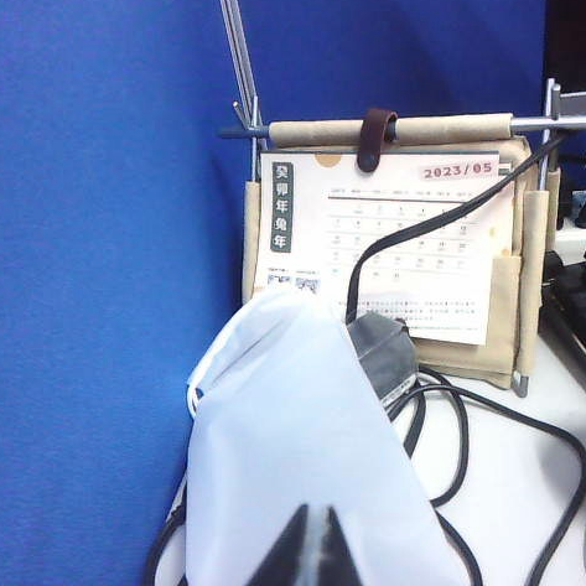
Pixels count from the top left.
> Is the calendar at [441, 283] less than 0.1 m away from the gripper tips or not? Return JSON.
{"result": false}
